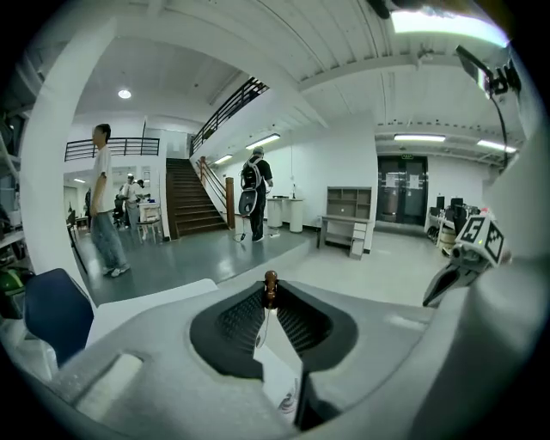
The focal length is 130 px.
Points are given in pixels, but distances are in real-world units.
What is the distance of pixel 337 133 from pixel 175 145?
7977 mm

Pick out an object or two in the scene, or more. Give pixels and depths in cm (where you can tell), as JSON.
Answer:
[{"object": "staircase", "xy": [189, 198], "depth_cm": 333.8}, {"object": "spoon", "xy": [270, 279]}, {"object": "standing person", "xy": [103, 202]}]

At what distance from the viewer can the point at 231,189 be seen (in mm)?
3081

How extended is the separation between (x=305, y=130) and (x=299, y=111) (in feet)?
2.172

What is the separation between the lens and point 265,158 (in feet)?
12.730

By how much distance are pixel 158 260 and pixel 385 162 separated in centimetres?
654.8

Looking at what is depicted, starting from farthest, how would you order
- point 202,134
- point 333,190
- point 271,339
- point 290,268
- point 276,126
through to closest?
point 202,134
point 276,126
point 333,190
point 290,268
point 271,339

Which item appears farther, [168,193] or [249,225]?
[249,225]

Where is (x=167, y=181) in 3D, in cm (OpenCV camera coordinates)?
(-205.1, -71.8, 204.1)

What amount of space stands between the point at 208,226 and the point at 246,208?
1.398 meters

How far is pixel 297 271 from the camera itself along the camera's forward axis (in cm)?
185.5

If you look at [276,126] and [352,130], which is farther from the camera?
[276,126]

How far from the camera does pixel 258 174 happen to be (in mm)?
2059

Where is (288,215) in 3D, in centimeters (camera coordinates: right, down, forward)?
(41.1, -10.0, 355.7)

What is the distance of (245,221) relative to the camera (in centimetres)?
414.1

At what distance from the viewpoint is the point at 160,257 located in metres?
1.503

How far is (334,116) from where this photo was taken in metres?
2.250

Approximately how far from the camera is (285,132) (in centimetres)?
324.6
